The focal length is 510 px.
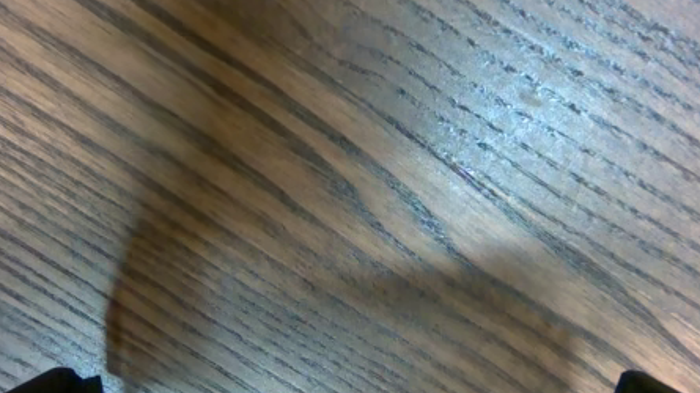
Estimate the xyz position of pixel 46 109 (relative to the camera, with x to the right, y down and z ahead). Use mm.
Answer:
(-55, -16, 91)

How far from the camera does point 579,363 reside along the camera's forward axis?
0.337ft

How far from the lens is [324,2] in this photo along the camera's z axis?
0.288 feet

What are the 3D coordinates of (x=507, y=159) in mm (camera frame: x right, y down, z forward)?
(28, -7, 94)

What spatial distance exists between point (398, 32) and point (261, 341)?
6.4cm

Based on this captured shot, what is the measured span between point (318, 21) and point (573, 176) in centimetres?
5.4

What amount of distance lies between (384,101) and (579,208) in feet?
0.14

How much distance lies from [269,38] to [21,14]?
0.141 ft

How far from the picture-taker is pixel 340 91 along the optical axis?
0.09 m

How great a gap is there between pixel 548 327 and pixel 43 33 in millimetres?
108

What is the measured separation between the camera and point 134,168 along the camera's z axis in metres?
0.09

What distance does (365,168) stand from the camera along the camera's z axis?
0.307 feet

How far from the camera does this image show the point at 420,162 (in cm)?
9.4

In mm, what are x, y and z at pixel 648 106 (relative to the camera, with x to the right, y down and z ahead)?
(53, -16, 92)

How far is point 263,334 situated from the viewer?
0.10 m

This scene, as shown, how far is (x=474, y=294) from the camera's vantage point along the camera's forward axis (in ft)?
0.33

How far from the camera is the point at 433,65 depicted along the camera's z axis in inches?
3.54
